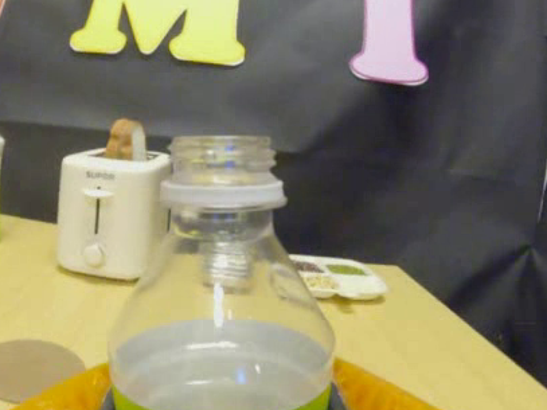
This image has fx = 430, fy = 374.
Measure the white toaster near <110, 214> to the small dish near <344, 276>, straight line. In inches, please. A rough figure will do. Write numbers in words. Thirteen inches.
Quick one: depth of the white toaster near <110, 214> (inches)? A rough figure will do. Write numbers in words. Nineteen inches.
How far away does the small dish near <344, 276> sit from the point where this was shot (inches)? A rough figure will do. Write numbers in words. Twenty-four inches.
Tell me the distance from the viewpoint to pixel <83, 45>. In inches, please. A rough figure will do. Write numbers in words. Twenty-seven inches.
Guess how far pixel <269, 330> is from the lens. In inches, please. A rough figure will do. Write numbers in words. Four inches.
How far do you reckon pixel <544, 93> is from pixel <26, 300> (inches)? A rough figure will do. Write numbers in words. Forty-one inches.
